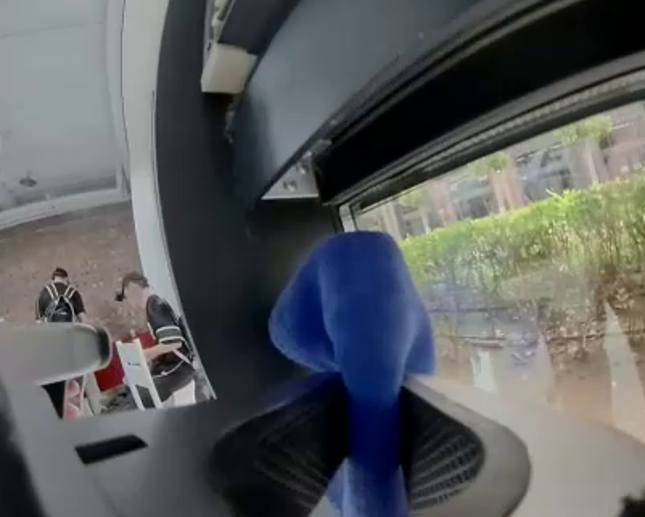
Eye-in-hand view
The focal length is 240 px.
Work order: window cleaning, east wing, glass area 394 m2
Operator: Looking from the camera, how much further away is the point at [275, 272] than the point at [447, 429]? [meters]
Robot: 0.098 metres
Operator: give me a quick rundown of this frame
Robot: A dark gripper holds a blue cloth by a window with a green hedge outside, and two people in dark clothes are off to the left near a white chair.
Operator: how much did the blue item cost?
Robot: Can't tell from a photo.
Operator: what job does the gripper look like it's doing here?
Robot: It looks like it's holding a cloth near a window, probably to wipe the glass.
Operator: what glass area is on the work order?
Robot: The work order lists a glass area of 394 m2.
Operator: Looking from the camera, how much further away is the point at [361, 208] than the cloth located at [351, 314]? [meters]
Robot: 0.087 metres
